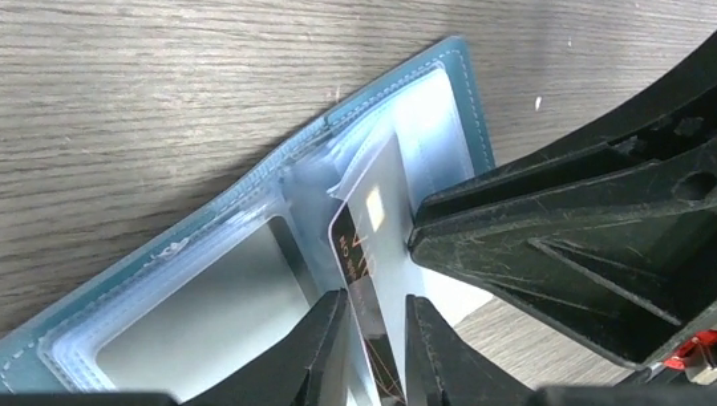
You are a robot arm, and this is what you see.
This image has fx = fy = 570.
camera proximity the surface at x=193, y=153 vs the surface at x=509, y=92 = the surface at x=193, y=153
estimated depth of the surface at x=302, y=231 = 0.16 meters
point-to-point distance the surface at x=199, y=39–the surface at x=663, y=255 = 0.14 meters
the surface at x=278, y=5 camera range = 0.15 meters
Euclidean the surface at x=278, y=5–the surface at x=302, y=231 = 0.06 meters
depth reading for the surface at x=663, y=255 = 0.16 meters
